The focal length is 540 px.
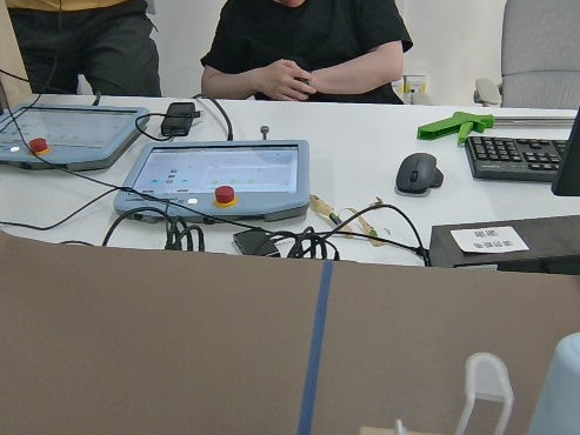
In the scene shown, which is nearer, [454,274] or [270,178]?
[454,274]

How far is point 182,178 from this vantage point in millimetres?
883

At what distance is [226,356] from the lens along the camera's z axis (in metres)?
0.471

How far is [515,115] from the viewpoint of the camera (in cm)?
109.4

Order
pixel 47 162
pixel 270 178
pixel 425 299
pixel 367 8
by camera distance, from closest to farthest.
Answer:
pixel 425 299, pixel 270 178, pixel 47 162, pixel 367 8

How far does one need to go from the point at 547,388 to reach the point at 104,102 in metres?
1.141

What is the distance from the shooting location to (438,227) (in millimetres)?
684

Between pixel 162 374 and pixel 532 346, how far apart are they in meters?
0.317

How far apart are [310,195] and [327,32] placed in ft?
2.332

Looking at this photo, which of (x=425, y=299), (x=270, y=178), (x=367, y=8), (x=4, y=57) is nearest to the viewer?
(x=425, y=299)

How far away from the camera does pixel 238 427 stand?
414 mm

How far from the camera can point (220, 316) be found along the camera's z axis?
1.675ft

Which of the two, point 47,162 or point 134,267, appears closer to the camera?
point 134,267

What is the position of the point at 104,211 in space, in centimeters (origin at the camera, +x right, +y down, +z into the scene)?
(-29.2, -1.0, 86.2)

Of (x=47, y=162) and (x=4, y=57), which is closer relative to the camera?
(x=47, y=162)

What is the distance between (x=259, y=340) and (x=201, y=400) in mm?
75

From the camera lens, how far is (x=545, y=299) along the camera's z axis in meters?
0.517

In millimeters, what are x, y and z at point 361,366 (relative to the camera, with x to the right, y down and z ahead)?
(60, 125, 458)

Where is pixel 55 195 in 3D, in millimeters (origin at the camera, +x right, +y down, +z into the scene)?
(-386, -36, 905)

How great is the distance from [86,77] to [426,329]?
4.278 ft

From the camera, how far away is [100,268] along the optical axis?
0.575m

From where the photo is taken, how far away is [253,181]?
867 millimetres

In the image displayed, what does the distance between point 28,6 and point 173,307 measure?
1292 millimetres
